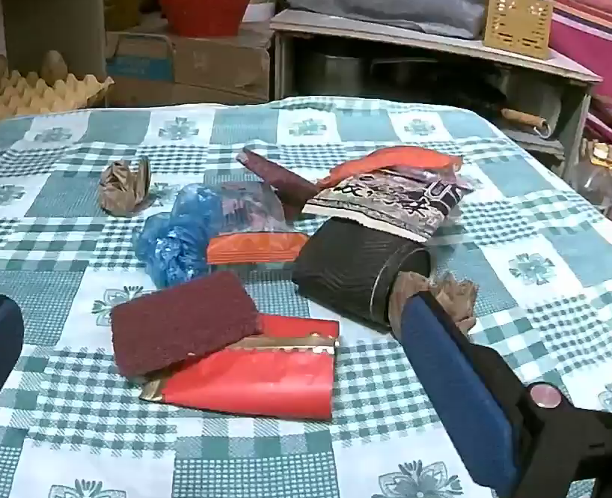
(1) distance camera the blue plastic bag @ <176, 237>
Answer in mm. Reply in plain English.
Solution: Measured from the camera, the blue plastic bag @ <176, 237> is 299 mm away.
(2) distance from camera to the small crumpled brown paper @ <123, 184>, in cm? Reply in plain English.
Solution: From the viewpoint of this photo, the small crumpled brown paper @ <123, 184> is 36.2 cm away.
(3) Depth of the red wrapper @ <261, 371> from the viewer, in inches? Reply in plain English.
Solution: Along the camera's viewing axis, the red wrapper @ <261, 371> is 9.3 in out.
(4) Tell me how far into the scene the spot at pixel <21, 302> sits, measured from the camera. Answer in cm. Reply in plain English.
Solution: In this image, the depth of the spot at pixel <21, 302> is roughly 27.3 cm.
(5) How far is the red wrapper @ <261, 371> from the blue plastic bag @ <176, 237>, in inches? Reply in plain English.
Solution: As the crow flies, the red wrapper @ <261, 371> to the blue plastic bag @ <176, 237> is 4.5 in.
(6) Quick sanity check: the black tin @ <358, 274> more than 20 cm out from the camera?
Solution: yes
